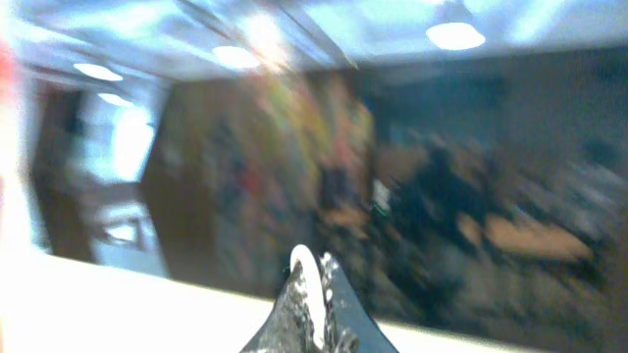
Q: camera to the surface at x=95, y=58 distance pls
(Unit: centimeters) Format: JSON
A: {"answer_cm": 126.0}
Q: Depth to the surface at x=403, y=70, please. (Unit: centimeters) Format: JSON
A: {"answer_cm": 79.2}
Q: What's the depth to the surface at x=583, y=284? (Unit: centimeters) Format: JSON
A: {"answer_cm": 65.2}
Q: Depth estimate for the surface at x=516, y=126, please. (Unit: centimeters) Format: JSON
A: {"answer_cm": 69.4}
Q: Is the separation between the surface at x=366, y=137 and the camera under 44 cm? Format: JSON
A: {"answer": false}
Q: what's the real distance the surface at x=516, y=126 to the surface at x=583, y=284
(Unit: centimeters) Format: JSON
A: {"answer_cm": 35.3}
